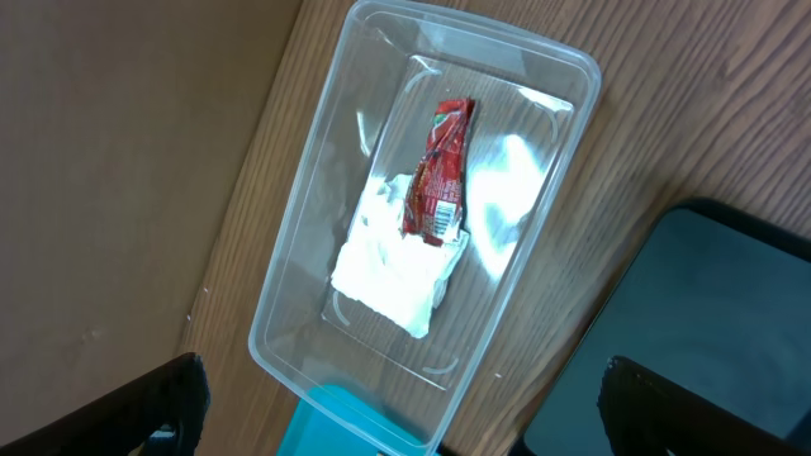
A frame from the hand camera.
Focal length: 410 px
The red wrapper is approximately 4 centimetres in width.
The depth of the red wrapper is 35 centimetres.
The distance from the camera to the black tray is 32 centimetres.
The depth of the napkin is 39 centimetres.
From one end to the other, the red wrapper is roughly 13 centimetres.
